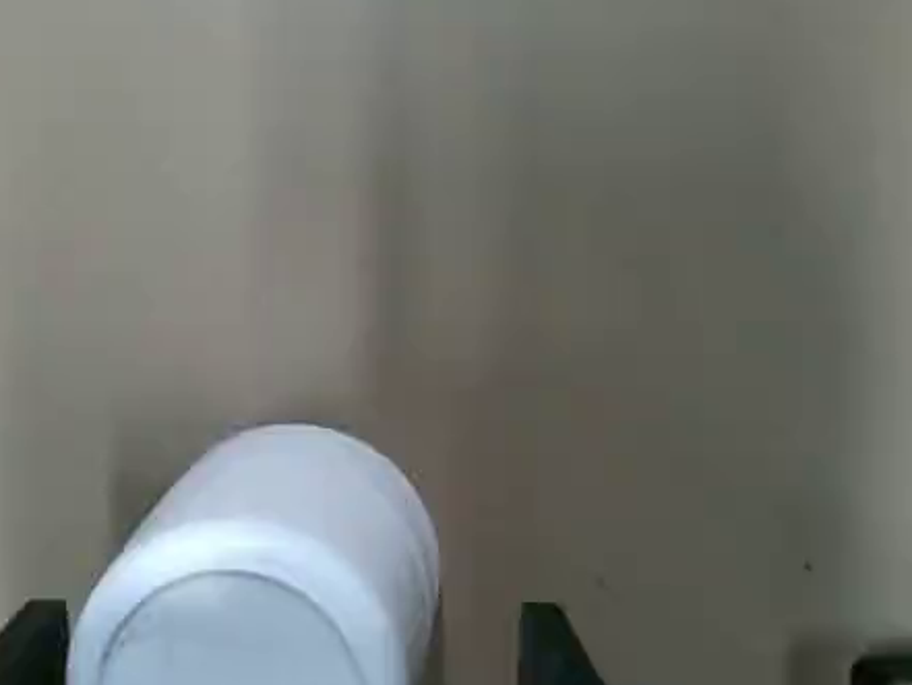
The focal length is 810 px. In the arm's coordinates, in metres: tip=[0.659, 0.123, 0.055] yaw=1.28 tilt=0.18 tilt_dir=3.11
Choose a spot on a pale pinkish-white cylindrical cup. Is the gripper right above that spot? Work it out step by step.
Pale pinkish-white cylindrical cup: pixel (255, 646)
Spot straight below the gripper: (300, 625)
Error right in the picture ≈ -0.004 m
Error up in the picture ≈ 0.005 m (measured in the arm's xy plane; from this camera angle, the point appears below the landing spot)
Picture right, in the arm's axes = (cos(yaw), sin(yaw)) = (cos(1.28), sin(1.28)) = (0.287, 0.958)
Picture up, in the arm's axes = (-sin(yaw), cos(yaw)) = (-0.958, 0.287)
Move = error right × picture right + error up × picture up = -0.004 × (0.287, 0.958) + 0.005 × (-0.958, 0.287) = (-0.006, -0.002) m
New position = tip + move = (0.659, 0.123) + (-0.006, -0.002) = (0.653, 0.121) m
Length of the move = √((-0.006)² + (-0.002)²) = 0.006 m
Lined up (within 0.02 m)? 0.006 < 0.02, so yes
